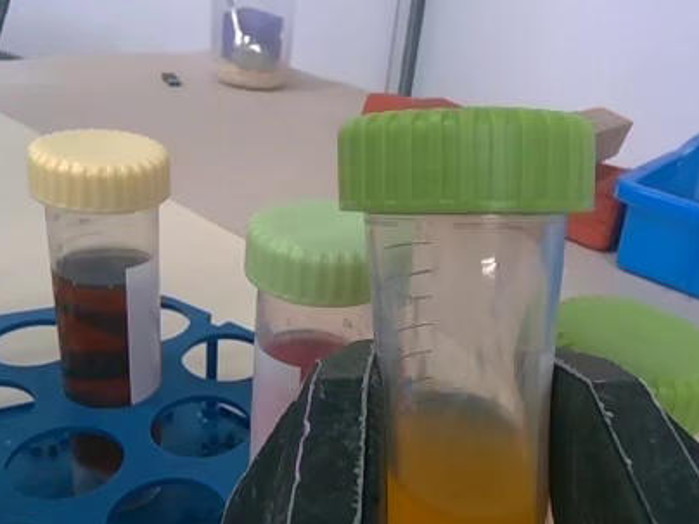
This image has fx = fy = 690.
(1) Width of the cap at pixel <83, 170> greater than 80 mm?
A: Yes B: No
Solution: B
(2) Do you think the cap at pixel <83, 170> or the test tube at pixel <468, 194> is closer to the camera?
A: the test tube B: the cap
Solution: A
